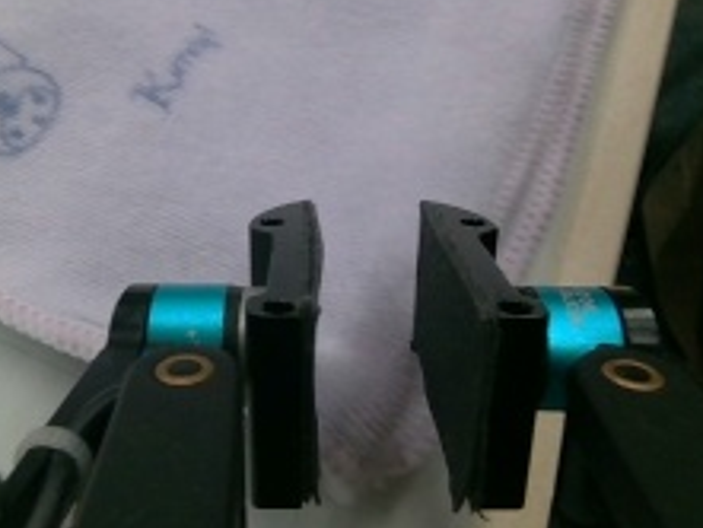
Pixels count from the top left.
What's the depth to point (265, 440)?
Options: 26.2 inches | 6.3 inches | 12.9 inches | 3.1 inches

3.1 inches

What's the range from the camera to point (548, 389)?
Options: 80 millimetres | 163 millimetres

80 millimetres

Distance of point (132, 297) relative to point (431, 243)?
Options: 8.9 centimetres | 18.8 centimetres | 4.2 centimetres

4.2 centimetres

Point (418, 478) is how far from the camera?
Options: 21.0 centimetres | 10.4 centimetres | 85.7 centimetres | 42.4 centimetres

10.4 centimetres

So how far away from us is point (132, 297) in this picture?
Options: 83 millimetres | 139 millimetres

83 millimetres

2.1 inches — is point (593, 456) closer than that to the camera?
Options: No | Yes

No

